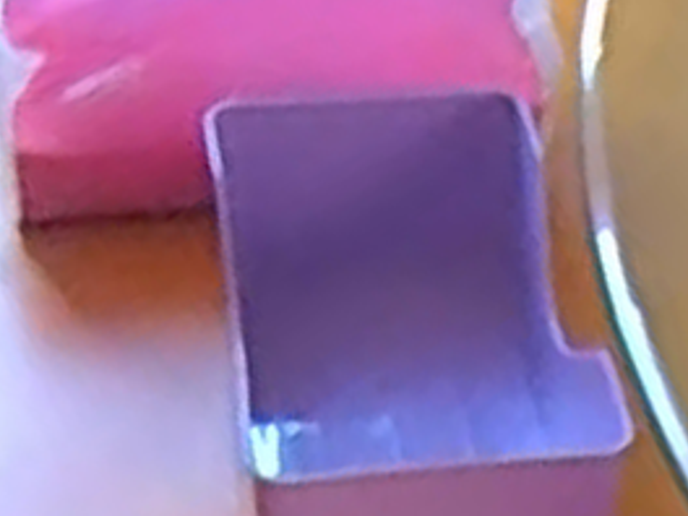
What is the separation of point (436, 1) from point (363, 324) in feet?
0.325

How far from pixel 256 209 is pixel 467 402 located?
0.080 m

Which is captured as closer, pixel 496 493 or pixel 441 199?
pixel 496 493

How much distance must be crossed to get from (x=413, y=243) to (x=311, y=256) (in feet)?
0.094

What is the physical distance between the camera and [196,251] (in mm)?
598

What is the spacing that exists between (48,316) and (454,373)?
12.0 centimetres

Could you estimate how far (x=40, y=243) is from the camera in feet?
1.977

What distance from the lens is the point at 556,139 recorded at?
601 millimetres

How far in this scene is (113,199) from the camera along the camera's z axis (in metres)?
0.605

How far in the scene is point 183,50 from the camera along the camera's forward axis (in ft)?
1.965

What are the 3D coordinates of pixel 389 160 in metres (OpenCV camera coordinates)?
(0.013, -0.027, 0.575)

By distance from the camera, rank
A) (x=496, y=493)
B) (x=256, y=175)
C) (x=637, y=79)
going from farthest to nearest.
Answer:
(x=637, y=79) > (x=256, y=175) > (x=496, y=493)

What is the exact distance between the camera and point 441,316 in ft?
1.909

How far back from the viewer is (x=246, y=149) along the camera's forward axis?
0.566m

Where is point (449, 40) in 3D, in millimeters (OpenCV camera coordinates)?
(31, -64, 606)

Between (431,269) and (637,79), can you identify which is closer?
(431,269)

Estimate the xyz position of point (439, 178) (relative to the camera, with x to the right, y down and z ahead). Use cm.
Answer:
(2.6, -2.2, 57.6)

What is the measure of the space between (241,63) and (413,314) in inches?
3.53

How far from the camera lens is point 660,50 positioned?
696 millimetres

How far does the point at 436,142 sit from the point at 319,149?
3.3cm

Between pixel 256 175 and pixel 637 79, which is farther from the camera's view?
pixel 637 79

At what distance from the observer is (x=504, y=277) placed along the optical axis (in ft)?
1.903

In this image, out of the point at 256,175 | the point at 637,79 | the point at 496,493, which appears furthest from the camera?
the point at 637,79
